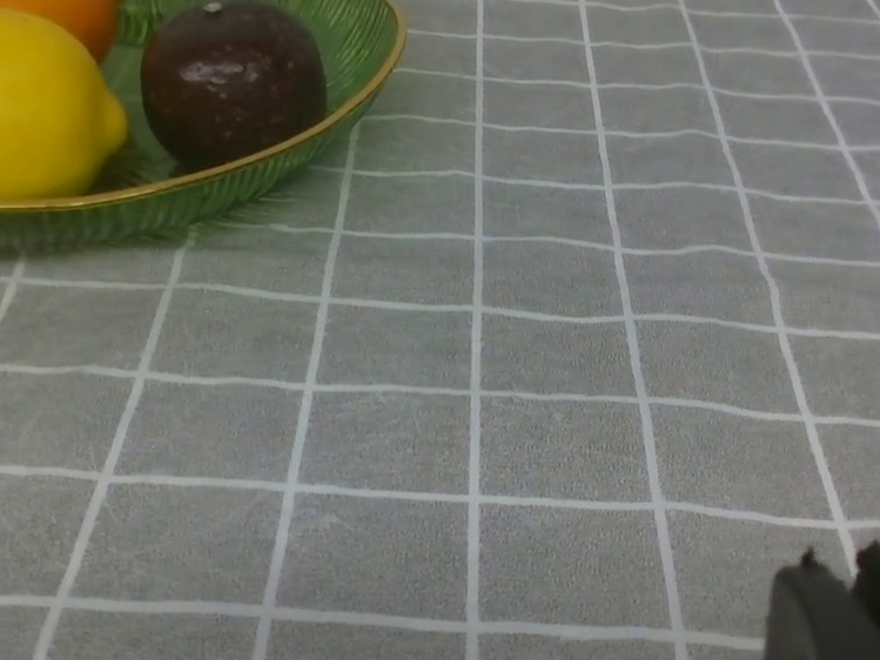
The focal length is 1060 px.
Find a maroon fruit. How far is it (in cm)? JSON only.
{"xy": [234, 73], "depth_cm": 35.2}
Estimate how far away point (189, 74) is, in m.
0.35
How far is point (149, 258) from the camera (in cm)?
35.5
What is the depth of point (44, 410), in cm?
30.2
